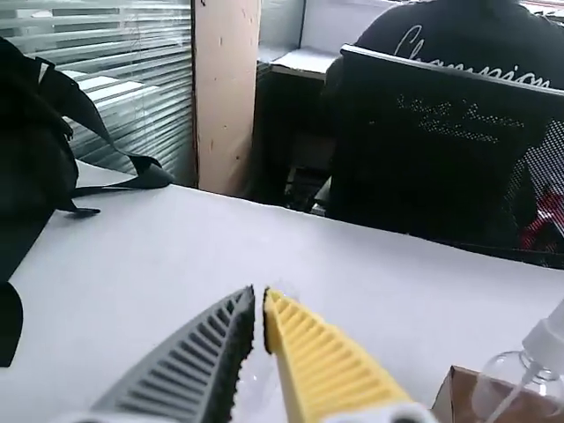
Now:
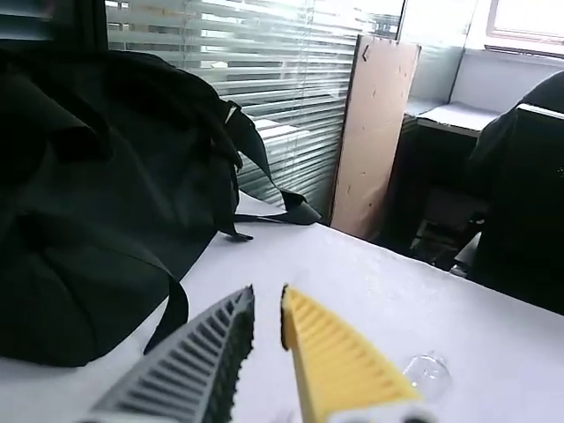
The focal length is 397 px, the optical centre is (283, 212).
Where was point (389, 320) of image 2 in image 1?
[251, 267]
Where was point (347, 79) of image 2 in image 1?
[189, 27]
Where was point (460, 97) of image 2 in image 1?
[309, 41]
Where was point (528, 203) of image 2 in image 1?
[364, 137]
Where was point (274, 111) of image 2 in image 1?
[109, 67]
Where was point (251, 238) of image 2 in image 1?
[98, 211]
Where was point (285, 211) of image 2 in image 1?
[135, 176]
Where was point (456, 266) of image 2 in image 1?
[316, 205]
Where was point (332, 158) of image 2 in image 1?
[189, 114]
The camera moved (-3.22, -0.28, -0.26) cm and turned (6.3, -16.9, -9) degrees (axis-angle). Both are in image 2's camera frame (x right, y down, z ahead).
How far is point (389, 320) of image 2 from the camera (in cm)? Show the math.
Match in image 1: (251, 267)
Lens distortion: small
With the camera's turn undone = (251, 267) rotated by (-6.3, 16.9, 9) degrees = (357, 317)
Parallax in x = 357 - 389 = -32 px
Pixels from centre = 357 - 283 = 74 px
Depth = (focal length * move right - pixels from centre * move ahead) / parallax = (397 * (-3.22) - 74 * (-0.26)) / (-32) = (-1278.34 - (-19.24)) / (-32) = -1259.1 / (-32) = 39.3 cm
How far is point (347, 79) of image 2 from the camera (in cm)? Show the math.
Match in image 1: (189, 27)
Lens distortion: small
With the camera's turn undone = (189, 27) rotated by (-6.3, 16.9, 9) degrees = (334, 77)
Parallax in x = 334 - 347 = -13 px
Pixels from centre = 334 - 283 = 51 px
Depth = (focal length * move right - pixels from centre * move ahead) / parallax = (397 * (-3.22) - 51 * (-0.26)) / (-13) = (-1278.34 - (-13.26)) / (-13) = -1265.08 / (-13) = 97.3 cm
